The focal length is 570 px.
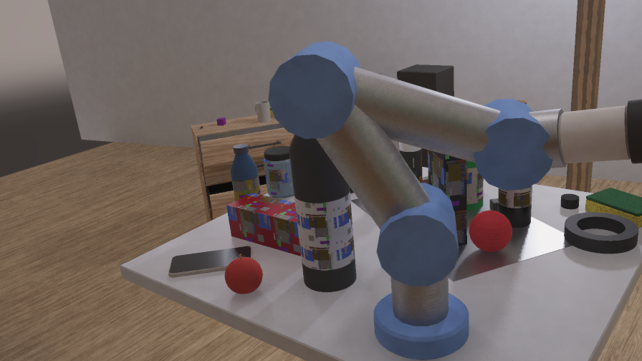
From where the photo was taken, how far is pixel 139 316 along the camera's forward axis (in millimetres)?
2597

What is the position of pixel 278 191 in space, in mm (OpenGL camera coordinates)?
(-97, -25, -1305)

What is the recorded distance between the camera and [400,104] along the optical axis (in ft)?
2.267

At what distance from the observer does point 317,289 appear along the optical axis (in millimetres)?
922

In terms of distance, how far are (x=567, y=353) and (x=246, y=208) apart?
0.609 metres

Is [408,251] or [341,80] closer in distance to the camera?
[341,80]

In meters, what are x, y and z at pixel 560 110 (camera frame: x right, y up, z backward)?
(0.307, 0.089, -0.735)

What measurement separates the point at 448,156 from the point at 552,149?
0.844 ft

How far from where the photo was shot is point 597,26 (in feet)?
7.865

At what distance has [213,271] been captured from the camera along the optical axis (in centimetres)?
101.4

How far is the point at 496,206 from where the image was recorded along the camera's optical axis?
1.135 metres

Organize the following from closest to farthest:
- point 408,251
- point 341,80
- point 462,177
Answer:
1. point 341,80
2. point 408,251
3. point 462,177

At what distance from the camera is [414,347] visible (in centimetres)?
73.3

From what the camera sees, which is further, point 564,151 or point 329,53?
point 564,151

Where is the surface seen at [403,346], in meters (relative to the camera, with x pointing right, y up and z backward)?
(0.106, -0.213, -0.739)

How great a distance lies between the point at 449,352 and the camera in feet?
2.429

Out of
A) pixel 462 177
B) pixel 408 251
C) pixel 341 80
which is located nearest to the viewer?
pixel 341 80

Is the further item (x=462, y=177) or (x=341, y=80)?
(x=462, y=177)

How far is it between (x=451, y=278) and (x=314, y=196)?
0.866ft

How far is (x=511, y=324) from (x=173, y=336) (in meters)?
1.914

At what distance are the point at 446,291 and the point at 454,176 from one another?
0.903ft

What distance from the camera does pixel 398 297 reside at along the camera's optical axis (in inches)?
29.72

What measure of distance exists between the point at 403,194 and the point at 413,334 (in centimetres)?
18.6
